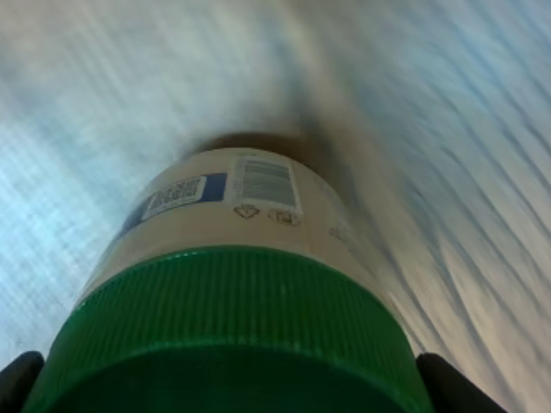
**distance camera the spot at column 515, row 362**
6.5in

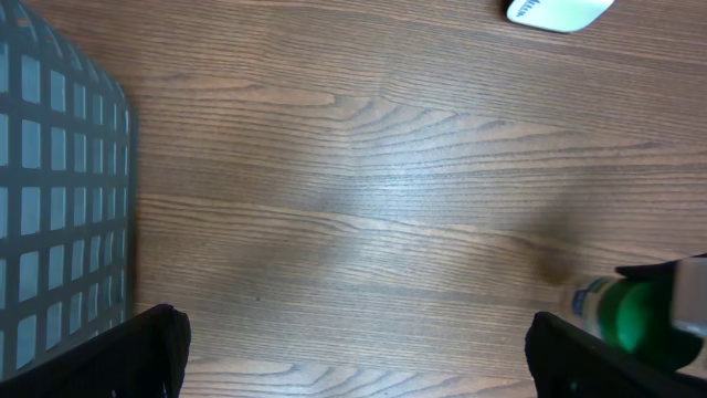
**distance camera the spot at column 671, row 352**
10.0in

